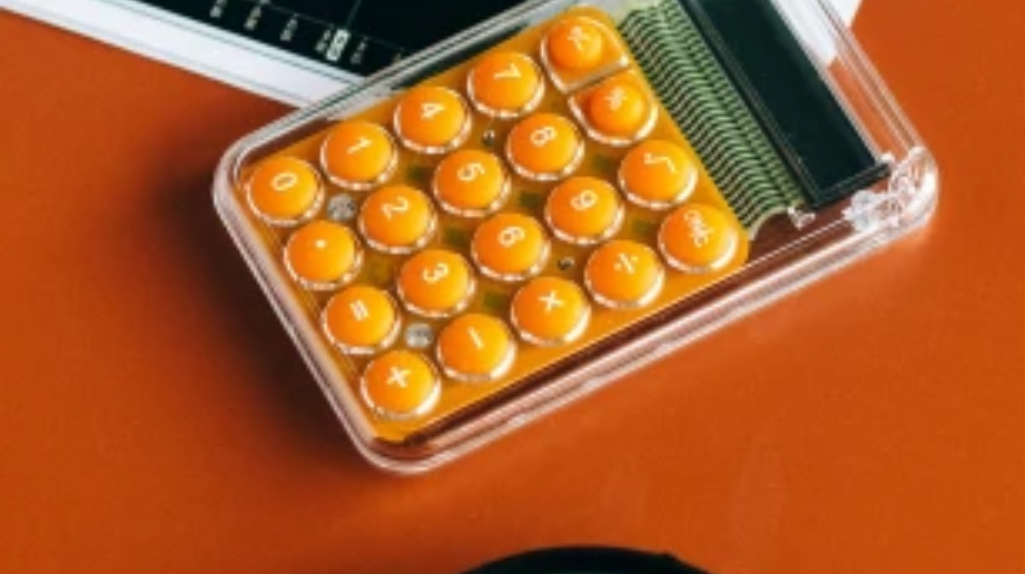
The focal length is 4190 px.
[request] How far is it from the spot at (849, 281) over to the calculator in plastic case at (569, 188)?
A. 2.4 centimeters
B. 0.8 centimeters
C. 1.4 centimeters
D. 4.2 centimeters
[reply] D
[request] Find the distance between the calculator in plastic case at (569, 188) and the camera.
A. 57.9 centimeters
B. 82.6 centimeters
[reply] A
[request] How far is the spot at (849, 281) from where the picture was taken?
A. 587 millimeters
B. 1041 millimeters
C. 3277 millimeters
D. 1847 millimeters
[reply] A
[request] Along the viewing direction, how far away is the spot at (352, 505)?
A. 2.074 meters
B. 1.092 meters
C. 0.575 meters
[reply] C
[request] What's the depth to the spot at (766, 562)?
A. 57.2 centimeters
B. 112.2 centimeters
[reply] A
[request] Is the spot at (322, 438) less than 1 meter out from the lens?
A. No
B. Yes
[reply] B
